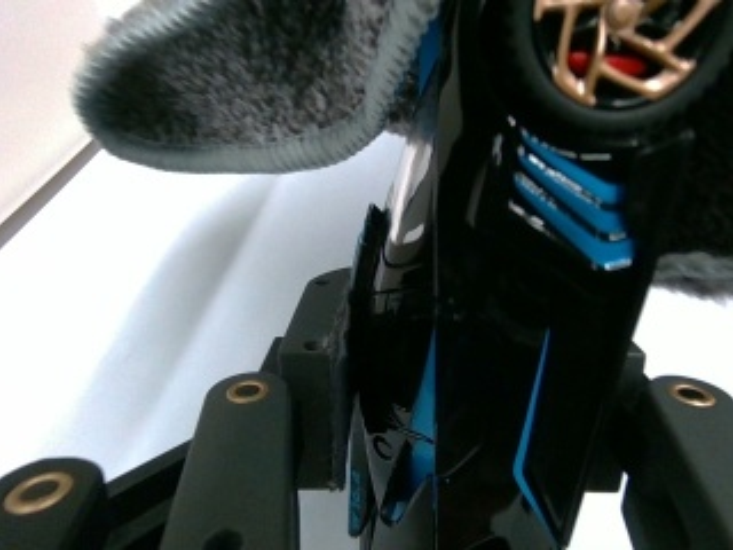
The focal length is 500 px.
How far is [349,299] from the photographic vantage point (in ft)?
0.288

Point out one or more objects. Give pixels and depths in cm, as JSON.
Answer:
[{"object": "black-and-blue toy car", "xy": [505, 344], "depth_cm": 6.4}]

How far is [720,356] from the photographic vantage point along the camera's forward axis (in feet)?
0.563

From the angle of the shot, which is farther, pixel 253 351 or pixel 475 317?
pixel 253 351

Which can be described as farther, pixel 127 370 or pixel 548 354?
pixel 127 370

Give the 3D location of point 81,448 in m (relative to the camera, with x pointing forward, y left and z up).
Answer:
(0.146, 0.082, -0.050)

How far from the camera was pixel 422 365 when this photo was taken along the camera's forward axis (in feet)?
0.237

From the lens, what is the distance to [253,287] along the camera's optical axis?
18.7cm

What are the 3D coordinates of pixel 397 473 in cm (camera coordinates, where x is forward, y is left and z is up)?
(8.0, -0.5, -3.2)

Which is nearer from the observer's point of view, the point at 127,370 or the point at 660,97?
the point at 660,97

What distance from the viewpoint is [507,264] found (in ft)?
0.195

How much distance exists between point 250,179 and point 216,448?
183 mm

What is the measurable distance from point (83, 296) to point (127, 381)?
42mm

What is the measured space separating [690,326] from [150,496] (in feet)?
0.621

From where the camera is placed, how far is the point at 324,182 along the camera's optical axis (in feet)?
0.749

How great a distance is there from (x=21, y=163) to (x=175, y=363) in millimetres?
104

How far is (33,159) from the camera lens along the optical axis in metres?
0.200

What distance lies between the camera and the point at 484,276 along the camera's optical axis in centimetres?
6.1
